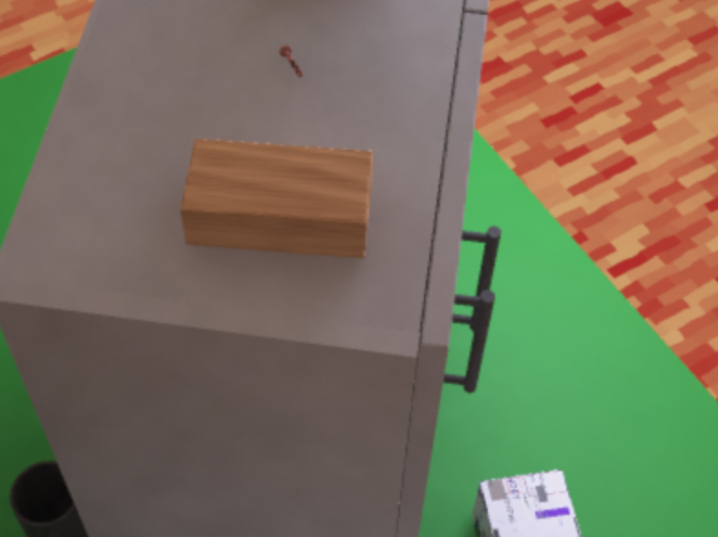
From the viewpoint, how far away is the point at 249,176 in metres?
0.603

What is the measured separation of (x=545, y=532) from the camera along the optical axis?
1.132 meters

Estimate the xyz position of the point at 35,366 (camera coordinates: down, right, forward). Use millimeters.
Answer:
(53, -174, 647)

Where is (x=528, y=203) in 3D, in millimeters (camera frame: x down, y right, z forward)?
(-77, 202, 1453)

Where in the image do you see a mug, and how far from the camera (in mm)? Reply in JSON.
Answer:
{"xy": [44, 505], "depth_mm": 1193}

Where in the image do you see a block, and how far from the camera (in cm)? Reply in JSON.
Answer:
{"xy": [278, 198], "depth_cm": 59.5}

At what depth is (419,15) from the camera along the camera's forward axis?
0.714 meters

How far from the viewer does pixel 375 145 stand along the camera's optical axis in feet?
2.156

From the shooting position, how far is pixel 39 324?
0.609 m

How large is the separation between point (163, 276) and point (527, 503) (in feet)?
2.090

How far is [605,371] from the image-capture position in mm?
1325

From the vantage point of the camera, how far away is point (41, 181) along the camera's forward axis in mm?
639

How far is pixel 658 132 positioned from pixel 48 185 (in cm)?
190.0

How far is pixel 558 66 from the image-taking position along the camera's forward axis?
2466mm

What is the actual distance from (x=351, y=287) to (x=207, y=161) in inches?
3.80

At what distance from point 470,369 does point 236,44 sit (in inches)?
15.51
